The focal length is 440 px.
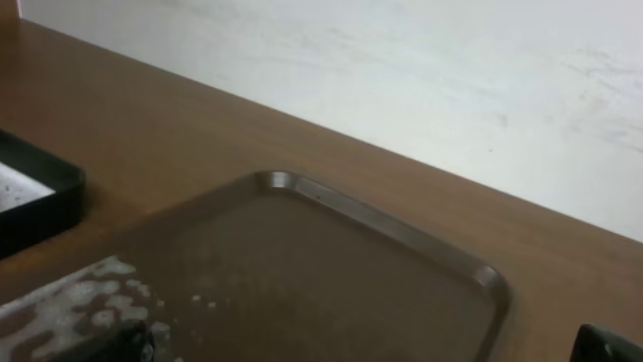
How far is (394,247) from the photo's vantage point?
44.6 cm

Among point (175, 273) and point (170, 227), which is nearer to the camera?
point (175, 273)

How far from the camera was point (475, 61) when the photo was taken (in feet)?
1.85

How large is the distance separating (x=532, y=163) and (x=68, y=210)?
0.53m

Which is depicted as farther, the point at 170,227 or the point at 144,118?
the point at 144,118

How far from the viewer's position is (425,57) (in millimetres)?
594

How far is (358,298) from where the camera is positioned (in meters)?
0.37

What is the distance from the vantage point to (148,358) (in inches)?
3.89

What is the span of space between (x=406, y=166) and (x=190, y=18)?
0.45m

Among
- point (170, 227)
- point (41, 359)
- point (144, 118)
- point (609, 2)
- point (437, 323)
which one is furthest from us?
point (144, 118)

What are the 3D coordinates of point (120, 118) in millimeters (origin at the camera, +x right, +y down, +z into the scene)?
(-268, -83, 613)

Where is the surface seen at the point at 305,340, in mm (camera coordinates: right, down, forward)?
(-11, 117, 324)

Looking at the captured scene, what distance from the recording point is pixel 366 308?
14.32 inches

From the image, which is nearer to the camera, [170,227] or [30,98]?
[170,227]

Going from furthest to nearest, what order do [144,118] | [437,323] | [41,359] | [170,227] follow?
[144,118] > [170,227] > [437,323] > [41,359]

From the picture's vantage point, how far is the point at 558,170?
55.8 centimetres

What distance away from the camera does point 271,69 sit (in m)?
0.72

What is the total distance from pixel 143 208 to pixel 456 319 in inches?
12.20

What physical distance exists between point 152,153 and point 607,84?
55.1 centimetres

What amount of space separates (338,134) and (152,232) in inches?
14.05

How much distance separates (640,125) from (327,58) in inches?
16.82

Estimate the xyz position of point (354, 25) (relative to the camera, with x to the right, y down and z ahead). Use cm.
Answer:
(4.9, -22.3, 62.7)

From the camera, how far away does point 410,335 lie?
0.34 meters
